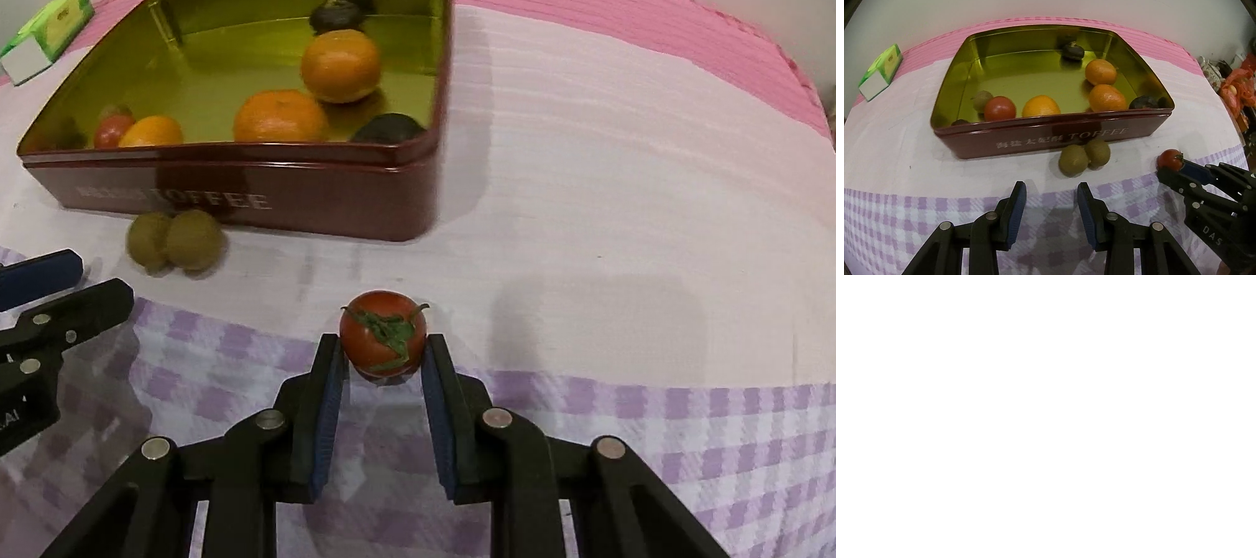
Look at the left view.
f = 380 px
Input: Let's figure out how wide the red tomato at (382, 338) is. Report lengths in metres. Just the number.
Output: 0.026
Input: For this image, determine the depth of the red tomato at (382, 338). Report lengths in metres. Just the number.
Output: 0.107
